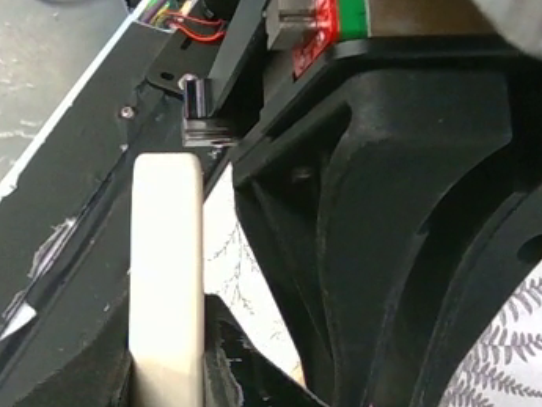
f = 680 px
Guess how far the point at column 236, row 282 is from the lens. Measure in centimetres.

about 42.9 cm

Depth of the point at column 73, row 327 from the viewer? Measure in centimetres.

about 41.1 cm

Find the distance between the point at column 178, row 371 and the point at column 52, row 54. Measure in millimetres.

about 472 mm

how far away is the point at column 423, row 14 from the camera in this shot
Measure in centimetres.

about 9.7 cm

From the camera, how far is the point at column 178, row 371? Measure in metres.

about 0.101 m

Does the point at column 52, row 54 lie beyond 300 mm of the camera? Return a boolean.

true

